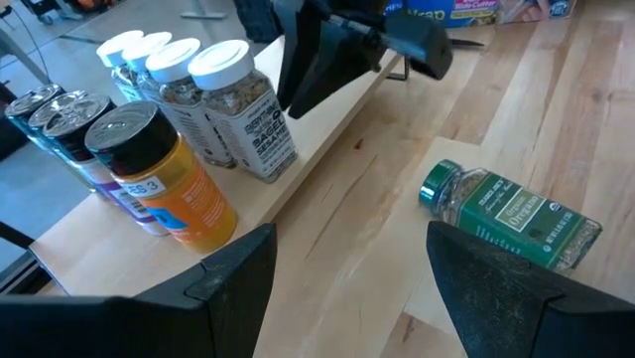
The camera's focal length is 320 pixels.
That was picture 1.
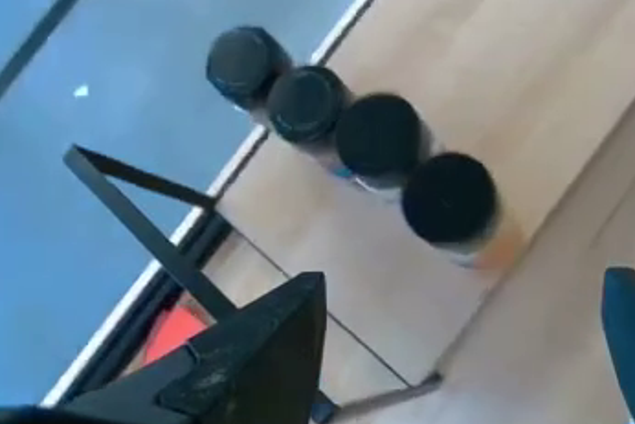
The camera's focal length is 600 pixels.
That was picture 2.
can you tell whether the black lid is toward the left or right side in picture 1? Left
